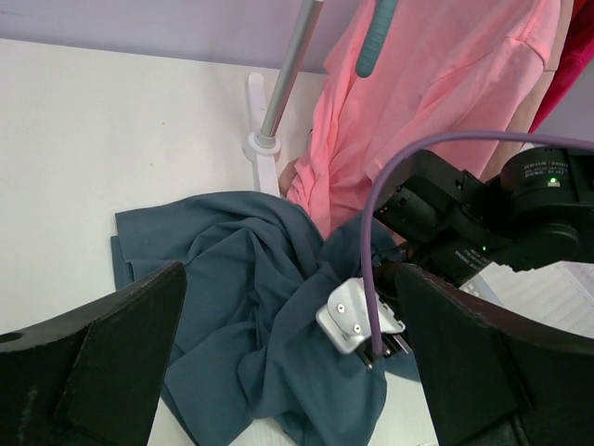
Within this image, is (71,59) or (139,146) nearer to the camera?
(139,146)

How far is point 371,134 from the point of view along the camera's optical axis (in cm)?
51.4

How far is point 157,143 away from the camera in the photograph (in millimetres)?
559

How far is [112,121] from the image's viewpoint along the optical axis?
0.560 meters

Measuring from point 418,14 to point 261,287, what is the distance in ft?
1.272

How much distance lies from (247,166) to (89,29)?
378 mm

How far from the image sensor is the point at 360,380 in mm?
380

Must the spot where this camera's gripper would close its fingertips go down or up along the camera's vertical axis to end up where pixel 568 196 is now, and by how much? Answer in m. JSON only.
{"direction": "up", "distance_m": 0.038}

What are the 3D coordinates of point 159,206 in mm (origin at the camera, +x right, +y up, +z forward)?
(-189, 27, 490)

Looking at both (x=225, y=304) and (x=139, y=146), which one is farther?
(x=139, y=146)

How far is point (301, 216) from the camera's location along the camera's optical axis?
47.5 centimetres

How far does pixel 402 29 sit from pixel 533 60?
212 mm

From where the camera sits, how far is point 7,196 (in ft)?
1.462

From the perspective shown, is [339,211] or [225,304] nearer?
[225,304]

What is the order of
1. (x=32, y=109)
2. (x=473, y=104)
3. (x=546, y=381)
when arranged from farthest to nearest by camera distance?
(x=32, y=109) > (x=473, y=104) > (x=546, y=381)

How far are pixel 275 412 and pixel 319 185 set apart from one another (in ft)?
0.979

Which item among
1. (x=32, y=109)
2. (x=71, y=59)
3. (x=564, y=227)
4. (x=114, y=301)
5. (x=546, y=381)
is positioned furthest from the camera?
(x=71, y=59)

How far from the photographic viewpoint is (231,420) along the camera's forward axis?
36.0 centimetres

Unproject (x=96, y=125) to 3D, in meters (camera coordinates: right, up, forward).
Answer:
(-0.308, 0.153, 0.547)

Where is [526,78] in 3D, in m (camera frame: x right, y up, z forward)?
(0.201, 0.130, 0.315)

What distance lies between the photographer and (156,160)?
0.540 meters

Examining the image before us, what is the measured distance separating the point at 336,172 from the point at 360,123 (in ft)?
0.268

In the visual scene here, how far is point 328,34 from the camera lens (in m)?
0.735

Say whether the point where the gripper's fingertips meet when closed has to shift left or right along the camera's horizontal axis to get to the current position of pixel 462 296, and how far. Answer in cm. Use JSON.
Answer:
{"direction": "right", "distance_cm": 5.0}

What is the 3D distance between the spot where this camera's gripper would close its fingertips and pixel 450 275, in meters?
0.211

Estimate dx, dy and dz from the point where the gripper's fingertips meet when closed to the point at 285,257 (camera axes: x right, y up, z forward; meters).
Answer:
(-0.013, -0.017, 0.269)
